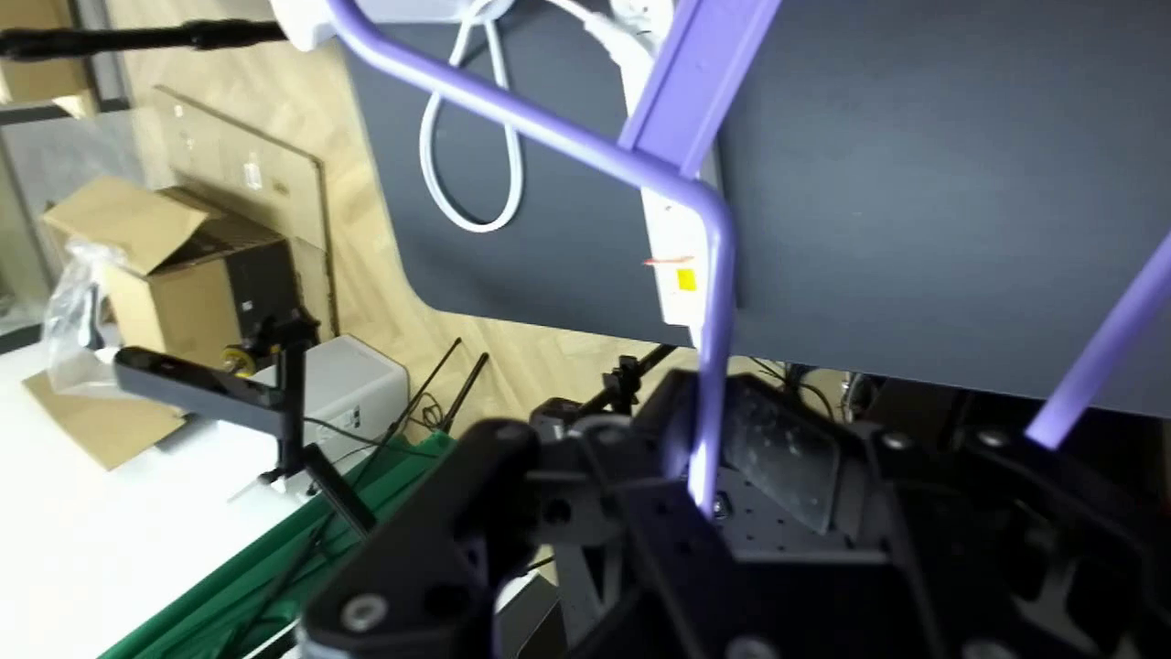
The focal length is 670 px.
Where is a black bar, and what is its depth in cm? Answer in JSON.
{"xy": [457, 404], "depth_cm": 211.3}
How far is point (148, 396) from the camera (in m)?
0.610
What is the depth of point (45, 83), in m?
1.372
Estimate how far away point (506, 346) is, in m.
2.063
